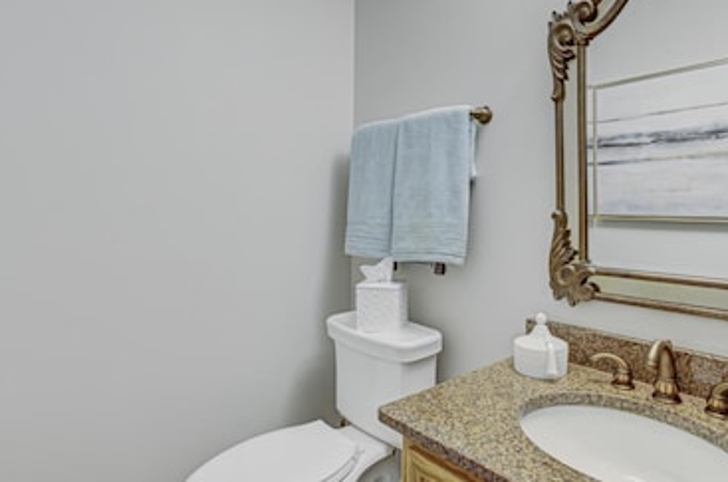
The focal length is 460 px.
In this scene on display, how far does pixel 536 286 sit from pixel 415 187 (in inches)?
20.4

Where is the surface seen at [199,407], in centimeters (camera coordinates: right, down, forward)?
(-53, 56, 177)

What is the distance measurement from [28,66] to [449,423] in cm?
145

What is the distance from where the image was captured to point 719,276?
891 mm

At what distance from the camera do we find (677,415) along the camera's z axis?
0.87m

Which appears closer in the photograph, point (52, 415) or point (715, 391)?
point (715, 391)

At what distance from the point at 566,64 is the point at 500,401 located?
0.88m

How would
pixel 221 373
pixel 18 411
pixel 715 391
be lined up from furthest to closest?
1. pixel 221 373
2. pixel 18 411
3. pixel 715 391

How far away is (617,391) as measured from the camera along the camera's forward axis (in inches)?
39.0

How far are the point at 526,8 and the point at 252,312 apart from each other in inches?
55.6

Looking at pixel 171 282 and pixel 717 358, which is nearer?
pixel 717 358

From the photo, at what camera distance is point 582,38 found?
1096 millimetres

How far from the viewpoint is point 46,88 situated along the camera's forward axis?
1445mm

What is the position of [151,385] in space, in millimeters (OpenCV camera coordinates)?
(-650, 453, 1685)

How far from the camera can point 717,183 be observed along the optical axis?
876mm

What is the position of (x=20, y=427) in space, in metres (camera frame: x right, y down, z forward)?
(-0.91, 0.50, 1.51)

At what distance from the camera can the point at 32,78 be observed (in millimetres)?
1427

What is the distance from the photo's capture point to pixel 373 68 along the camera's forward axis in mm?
1874

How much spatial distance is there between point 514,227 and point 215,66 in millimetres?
1172

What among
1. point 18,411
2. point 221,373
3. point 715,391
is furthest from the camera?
point 221,373

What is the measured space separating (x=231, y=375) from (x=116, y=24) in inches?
47.9

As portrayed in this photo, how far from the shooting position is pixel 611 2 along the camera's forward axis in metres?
1.03
